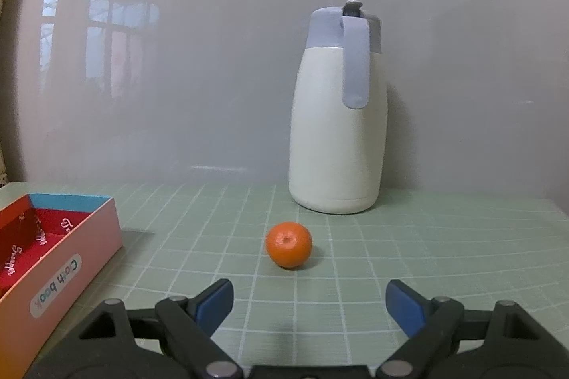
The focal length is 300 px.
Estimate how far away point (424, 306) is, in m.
0.10
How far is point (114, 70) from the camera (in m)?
0.39
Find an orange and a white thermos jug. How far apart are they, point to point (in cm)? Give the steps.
Orange: pixel (289, 244), depth ≈ 24.9 cm
White thermos jug: pixel (338, 116), depth ≈ 31.8 cm
Gap across the image ≈ 14.3 cm
Depth gap = 31.8 − 24.9 = 6.9 cm
Distance = √(gap across the image² + depth gap²) = √(14.3² + 6.9²) = 15.9 cm
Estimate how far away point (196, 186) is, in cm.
43.9
